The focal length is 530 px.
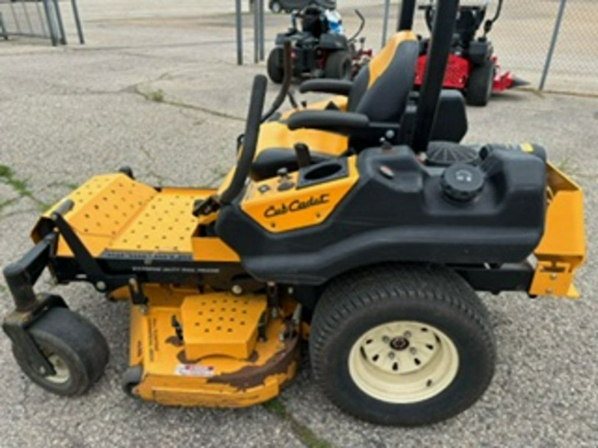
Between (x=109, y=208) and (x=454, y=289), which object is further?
(x=109, y=208)

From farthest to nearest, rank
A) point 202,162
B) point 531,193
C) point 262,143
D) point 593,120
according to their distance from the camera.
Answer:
point 593,120 → point 202,162 → point 262,143 → point 531,193

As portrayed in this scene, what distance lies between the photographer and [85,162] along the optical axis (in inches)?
175

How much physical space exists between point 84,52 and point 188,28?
443 centimetres

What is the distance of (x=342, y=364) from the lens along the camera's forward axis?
1837 mm

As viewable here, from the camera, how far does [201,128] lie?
17.4ft

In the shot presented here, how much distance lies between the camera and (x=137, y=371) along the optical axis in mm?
1918

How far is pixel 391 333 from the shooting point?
1885mm

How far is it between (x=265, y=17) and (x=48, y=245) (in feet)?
50.4

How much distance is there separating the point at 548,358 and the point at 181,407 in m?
1.56

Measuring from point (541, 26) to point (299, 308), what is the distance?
1476 cm

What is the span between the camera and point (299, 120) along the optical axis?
2010 mm

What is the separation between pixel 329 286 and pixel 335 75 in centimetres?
526

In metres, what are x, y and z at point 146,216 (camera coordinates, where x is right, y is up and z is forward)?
(-0.72, 0.03, 2.51)

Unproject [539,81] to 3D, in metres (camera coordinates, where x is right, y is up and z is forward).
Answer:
(3.46, 2.06, 7.66)

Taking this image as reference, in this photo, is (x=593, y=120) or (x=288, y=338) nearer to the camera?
(x=288, y=338)

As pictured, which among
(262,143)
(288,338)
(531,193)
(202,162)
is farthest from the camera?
(202,162)

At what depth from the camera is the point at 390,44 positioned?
2.36 metres

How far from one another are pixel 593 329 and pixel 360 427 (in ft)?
4.19

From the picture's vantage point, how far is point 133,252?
84.4 inches

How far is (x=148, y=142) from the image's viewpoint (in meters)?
4.89

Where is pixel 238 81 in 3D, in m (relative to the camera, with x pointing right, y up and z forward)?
(-0.83, 1.97, 7.35)
